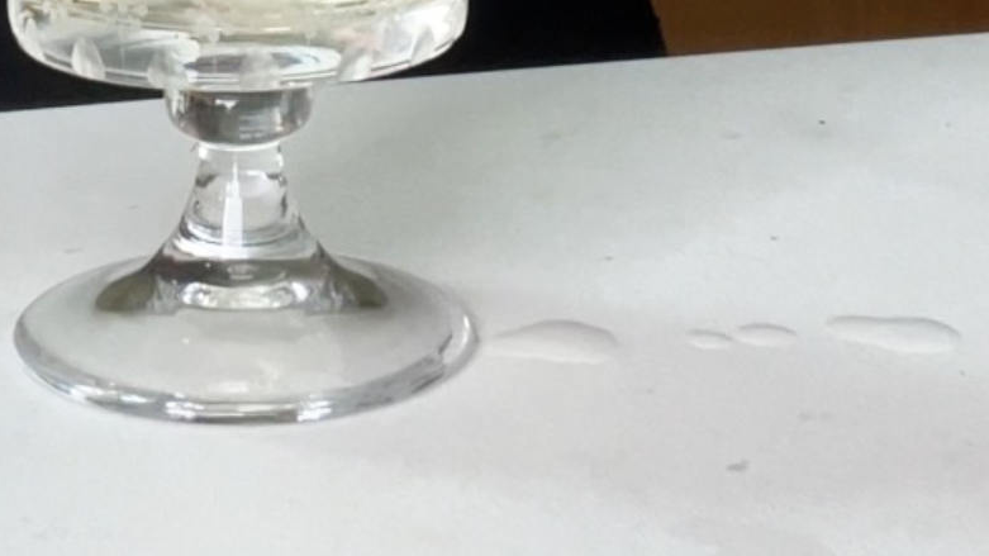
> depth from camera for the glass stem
About 55.7 cm
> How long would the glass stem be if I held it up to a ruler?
About 2.7 cm
